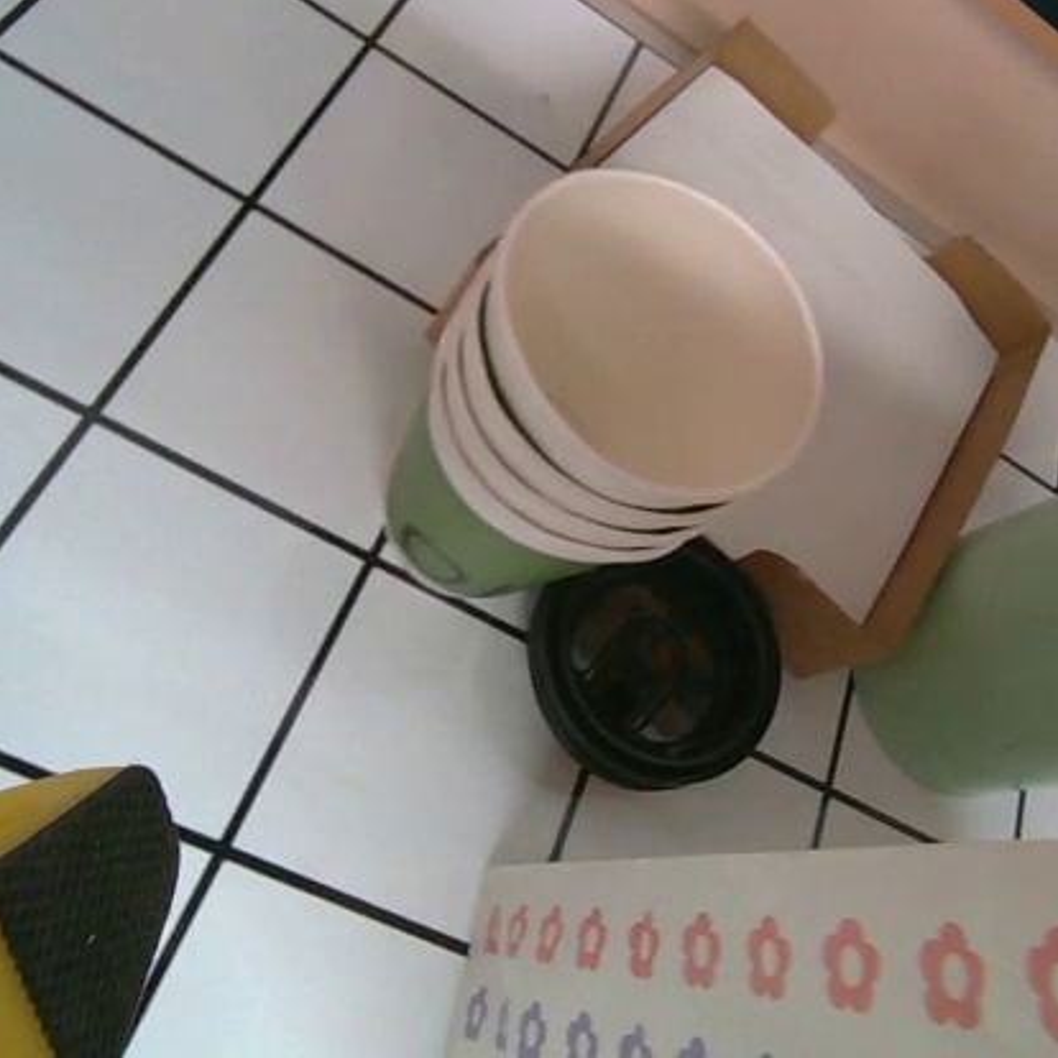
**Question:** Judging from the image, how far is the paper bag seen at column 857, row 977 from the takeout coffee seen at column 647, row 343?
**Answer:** I'd say 18.3 cm.

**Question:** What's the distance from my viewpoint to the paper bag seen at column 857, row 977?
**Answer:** It's 16.7 cm away.

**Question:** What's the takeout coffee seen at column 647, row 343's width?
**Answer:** About 8.6 cm, judging by the image.

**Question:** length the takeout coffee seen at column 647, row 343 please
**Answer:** It's 12.7 cm long.

